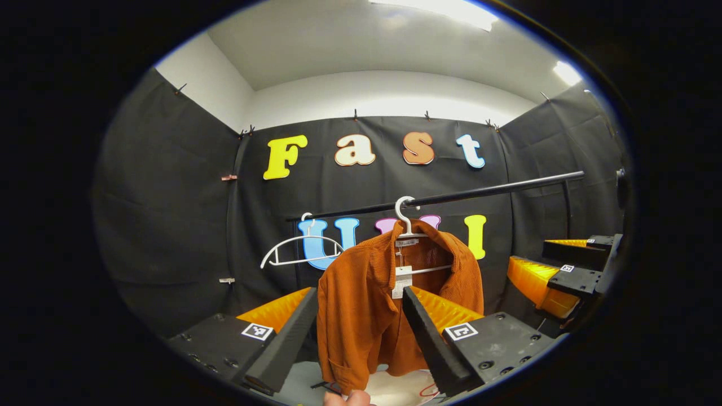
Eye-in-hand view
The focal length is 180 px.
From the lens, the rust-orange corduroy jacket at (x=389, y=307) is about 0.319 m away.
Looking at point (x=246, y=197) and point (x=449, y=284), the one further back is point (x=246, y=197).
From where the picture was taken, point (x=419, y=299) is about 0.117 m away.
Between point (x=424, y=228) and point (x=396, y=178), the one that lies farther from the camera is point (x=396, y=178).
